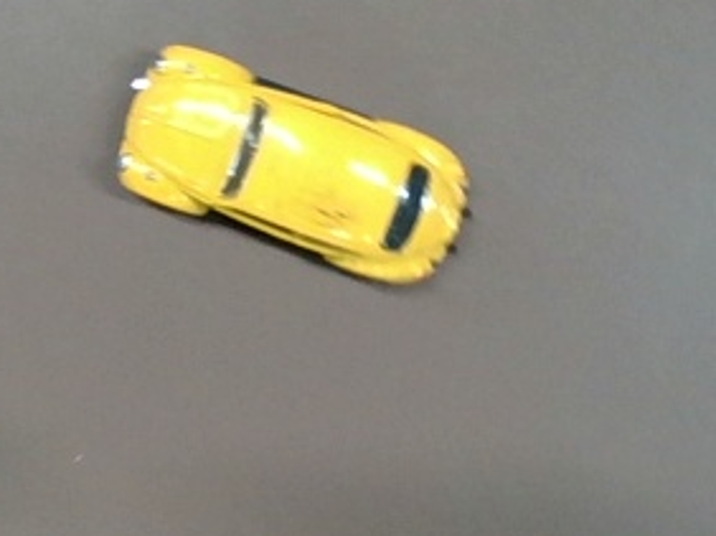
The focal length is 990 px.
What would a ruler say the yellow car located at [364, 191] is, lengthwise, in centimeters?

10

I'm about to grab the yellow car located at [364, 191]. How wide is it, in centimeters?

4

